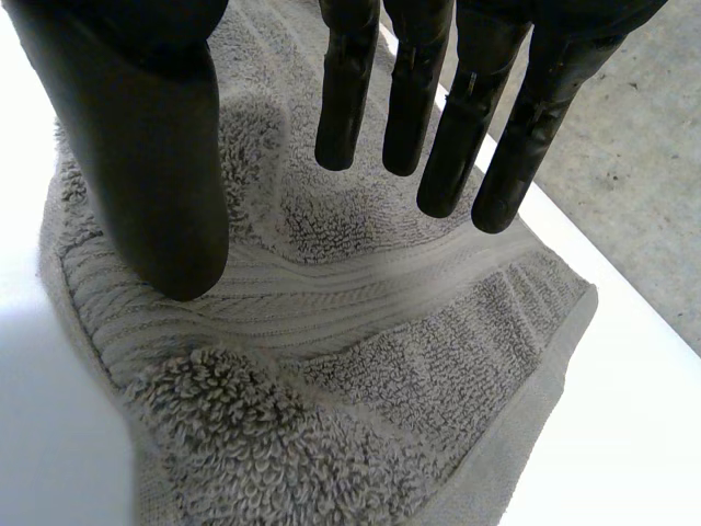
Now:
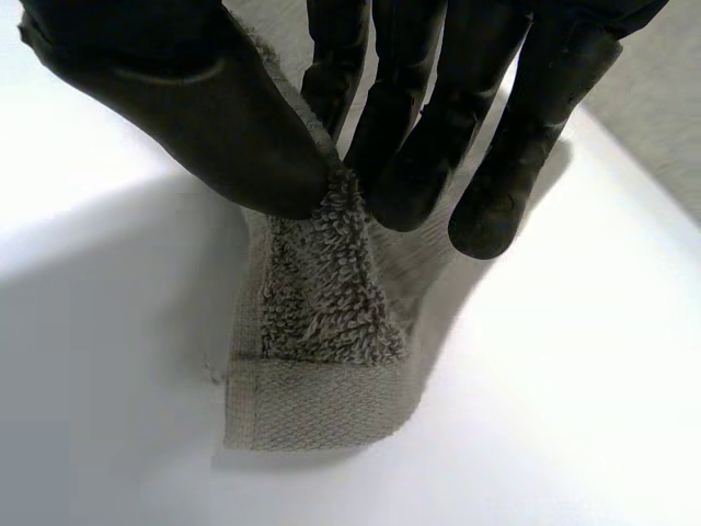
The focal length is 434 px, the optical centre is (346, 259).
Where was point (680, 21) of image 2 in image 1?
[687, 182]
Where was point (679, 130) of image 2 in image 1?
[694, 281]
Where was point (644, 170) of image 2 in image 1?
[660, 316]
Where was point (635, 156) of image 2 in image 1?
[650, 301]
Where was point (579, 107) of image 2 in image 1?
[593, 248]
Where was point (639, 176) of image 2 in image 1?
[657, 324]
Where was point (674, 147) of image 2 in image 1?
[689, 297]
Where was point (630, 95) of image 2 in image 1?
[643, 242]
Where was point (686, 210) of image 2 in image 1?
out of view
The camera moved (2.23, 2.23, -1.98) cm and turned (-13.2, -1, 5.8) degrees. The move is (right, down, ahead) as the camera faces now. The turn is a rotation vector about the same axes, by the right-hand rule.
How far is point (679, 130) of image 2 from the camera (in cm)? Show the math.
Same point in image 1: (694, 281)
Lens distortion: small
Without the rotation = (694, 281) rotated by (13.2, 1, -5.8) degrees = (711, 142)
Shift in x = 711 − 679 = 32 px
Pixels from centre = 711 − 346 = 365 px
Depth = (focal length × move right − pixels from centre × move ahead) ÷ shift = (434 × 2.23 − 365 × (-1.98)) ÷ 32 = (967.82 − (-722.7)) ÷ 32 = 1690.52 ÷ 32 = 52.8 cm
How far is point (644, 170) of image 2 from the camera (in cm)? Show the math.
Same point in image 1: (660, 316)
Lens distortion: small
Without the rotation = (660, 316) rotated by (13.2, 1, -5.8) degrees = (672, 183)
Shift in x = 672 − 644 = 28 px
Pixels from centre = 672 − 346 = 326 px
Depth = (focal length × move right − pixels from centre × move ahead) ÷ shift = (434 × 2.23 − 326 × (-1.98)) ÷ 28 = (967.82 − (-645.48)) ÷ 28 = 1613.3 ÷ 28 = 57.6 cm
